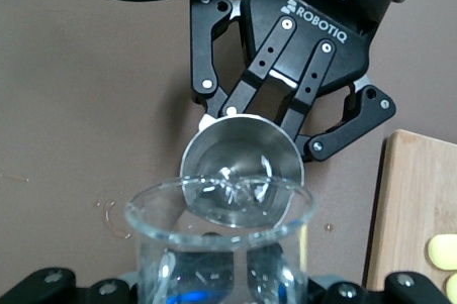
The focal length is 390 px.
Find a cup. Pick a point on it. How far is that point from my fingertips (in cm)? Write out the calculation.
Where the fingertips would meet: at (239, 254), depth: about 16.4 cm
Cup: at (223, 281), depth: about 10.7 cm
Forward = object depth - fingertip depth = 10.7 - 16.4 = -5.7 cm
Right of the fingertips: about -0.1 cm
Down from the fingertips: about -1.3 cm
Total distance = sqrt(forward^2 + right^2 + down^2) = sqrt((-5.7)^2 + (-0.1)^2 + (-1.3)^2) = 5.8 cm
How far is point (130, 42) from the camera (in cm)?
31.5
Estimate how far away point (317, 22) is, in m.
0.203
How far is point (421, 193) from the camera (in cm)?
27.5
